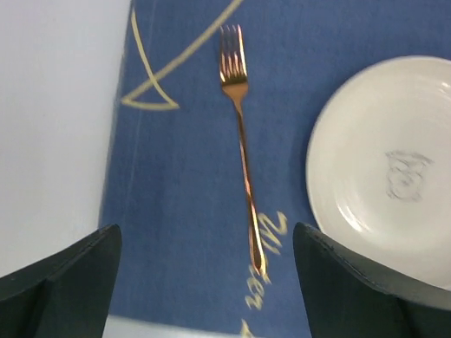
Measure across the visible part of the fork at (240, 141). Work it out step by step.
Physical size ≈ 21.7 cm
Opposite edges: (228, 26), (255, 269)
Size in the image = √((255 − 228)² + (269 − 26)²) = 244 px
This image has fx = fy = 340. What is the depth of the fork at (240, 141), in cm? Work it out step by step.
Depth = focal length × physical size / size in the image = 340 × 21.7 / 244 = 30.2 cm
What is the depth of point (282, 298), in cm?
29.6
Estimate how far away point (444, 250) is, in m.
0.302
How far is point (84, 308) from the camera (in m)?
0.106
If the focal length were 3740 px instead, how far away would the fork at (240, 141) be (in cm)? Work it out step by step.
Depth = focal length × physical size / size in the image = 3740 × 21.7 / 244 = 332.6 cm
